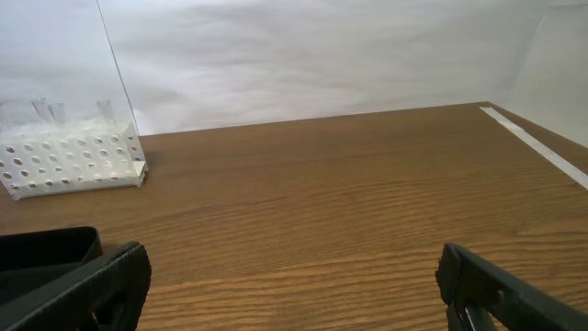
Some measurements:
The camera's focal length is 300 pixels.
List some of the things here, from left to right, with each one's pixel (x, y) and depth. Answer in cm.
black plastic bin: [28, 261], 32.4 cm
white perforated rack: [47, 157], 41.1 cm

